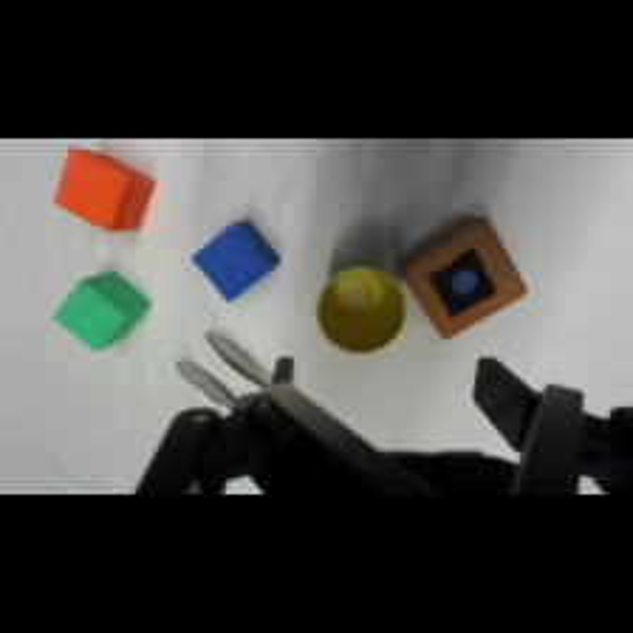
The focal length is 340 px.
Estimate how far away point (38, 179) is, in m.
0.359
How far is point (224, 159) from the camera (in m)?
0.341
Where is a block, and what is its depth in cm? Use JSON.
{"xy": [100, 190], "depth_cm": 31.0}
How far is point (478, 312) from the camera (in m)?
0.332
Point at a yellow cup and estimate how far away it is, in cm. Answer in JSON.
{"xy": [360, 312], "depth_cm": 37.4}
